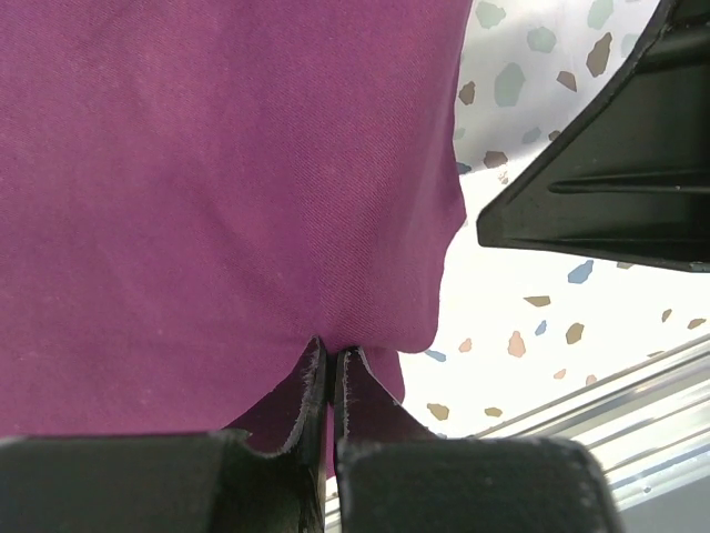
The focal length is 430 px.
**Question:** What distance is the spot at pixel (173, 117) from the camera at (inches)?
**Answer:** Estimated at 6.1 inches.

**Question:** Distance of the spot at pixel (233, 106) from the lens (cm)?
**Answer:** Close to 14.2 centimeters.

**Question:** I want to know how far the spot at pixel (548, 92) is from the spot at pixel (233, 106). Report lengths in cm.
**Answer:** About 16.7 centimeters apart.

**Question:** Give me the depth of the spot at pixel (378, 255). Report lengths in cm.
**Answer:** 12.8 centimeters, roughly.

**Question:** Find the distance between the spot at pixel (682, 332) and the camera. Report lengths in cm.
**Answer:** The camera is 28.9 centimeters from the spot at pixel (682, 332).

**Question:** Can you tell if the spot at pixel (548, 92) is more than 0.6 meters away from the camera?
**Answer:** No

